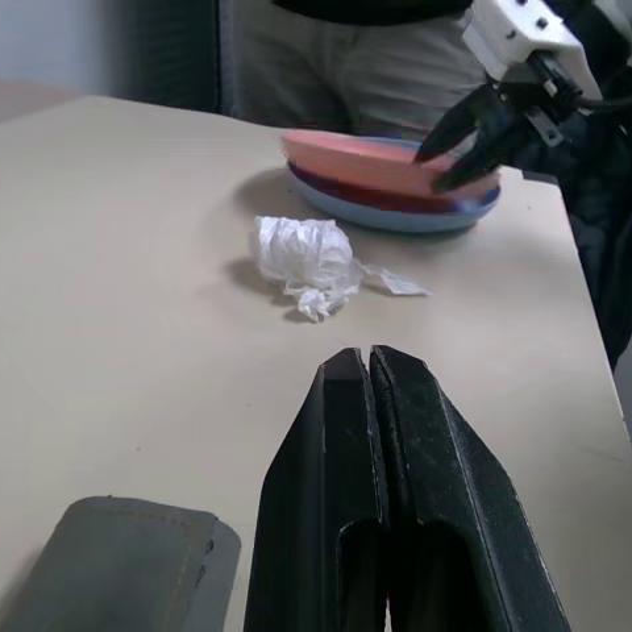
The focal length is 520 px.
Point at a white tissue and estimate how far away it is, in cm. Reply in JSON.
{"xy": [304, 257], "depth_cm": 30.6}
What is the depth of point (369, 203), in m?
0.386
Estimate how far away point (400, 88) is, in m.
0.675
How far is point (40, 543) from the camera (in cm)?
17.7
